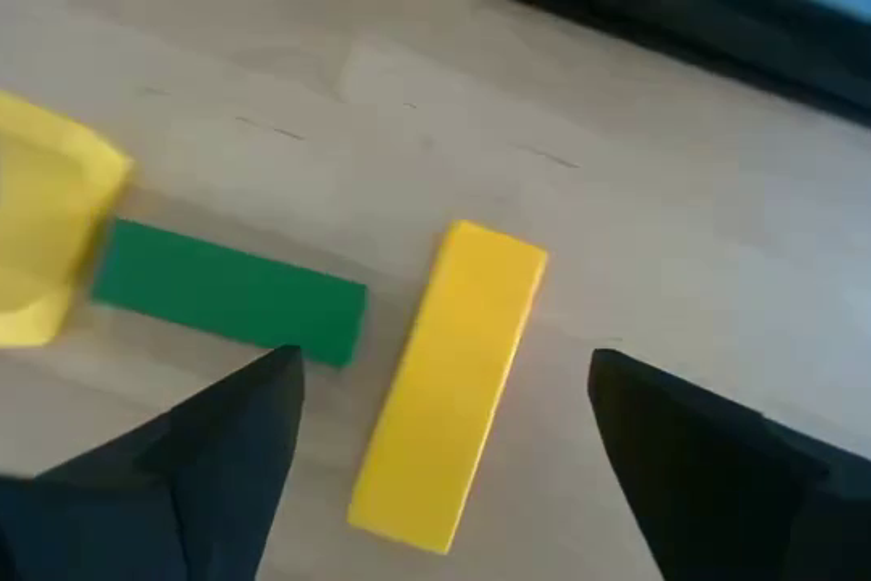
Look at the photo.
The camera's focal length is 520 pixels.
Q: If you sort the adjacent green bar at (229, 291) and the yellow bar at (450, 383) by negative x ascending, which is at index 0, the yellow bar at (450, 383) or the adjacent green bar at (229, 291)?
A: the yellow bar
Q: Which of the yellow bar at (450, 383) or the adjacent green bar at (229, 291) would come nearer the other if slid leftward in the camera's view?
A: the yellow bar
